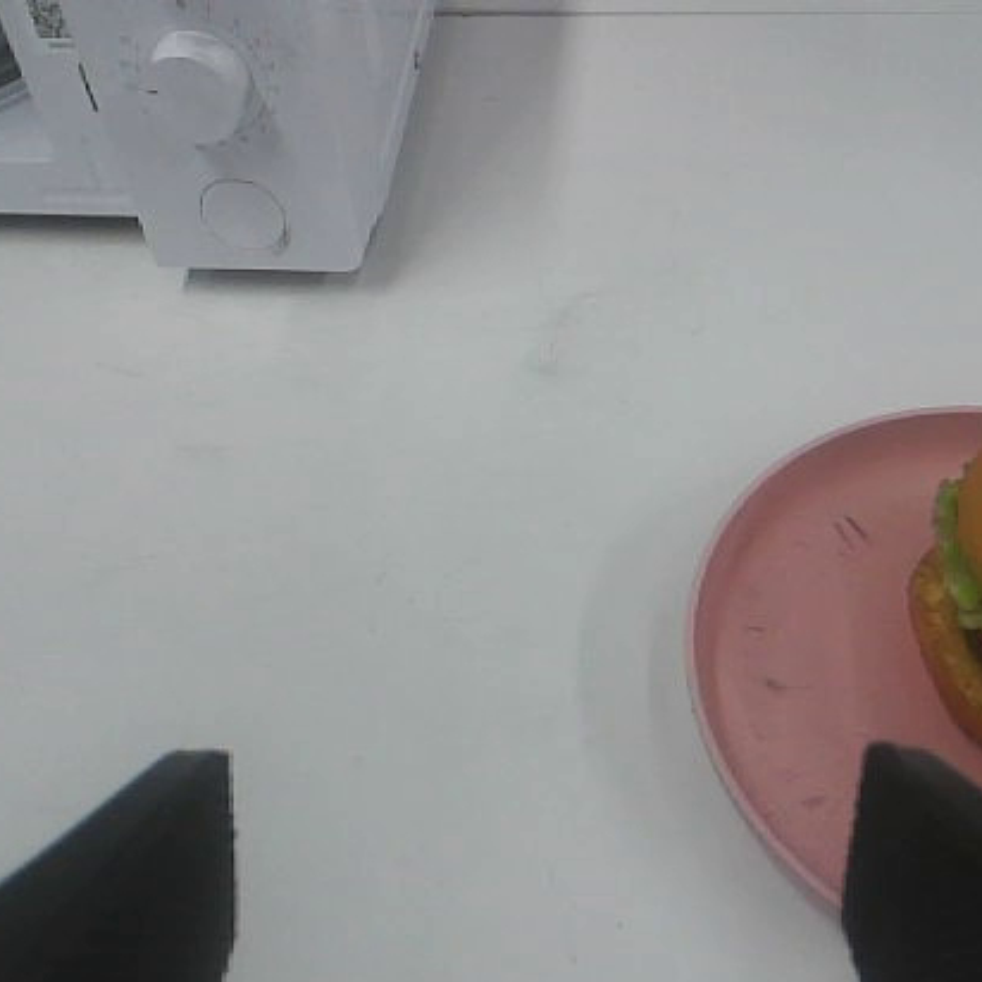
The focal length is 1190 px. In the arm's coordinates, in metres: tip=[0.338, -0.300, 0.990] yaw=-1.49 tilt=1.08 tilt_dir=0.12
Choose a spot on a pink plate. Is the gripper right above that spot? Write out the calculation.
Pink plate: at (799, 647)
Going straight down, the gripper lands: below the picture
Gap right in the picture ≈ 0.079 m
Gap up in the picture ≈ 0.169 m
Picture right, in the arm's axes = (cos(yaw), sin(yaw)) = (cos(-1.49), sin(-1.49)) = (0.081, -0.997)
Picture up, in the arm's axes = (-sin(yaw), cos(yaw)) = (0.997, 0.081)
Move = gap right × picture right + gap up × picture up = 0.079 × (0.081, -0.997) + 0.169 × (0.997, 0.081) = (0.175, -0.065) m
Target = tip + move = (0.338, -0.300) + (0.175, -0.065) = (0.513, -0.365) m
Distance to move = √(0.175² + (-0.065)²) = 0.187 m
Lined up (within 0.02 m)? 0.187 ≥ 0.02, so no
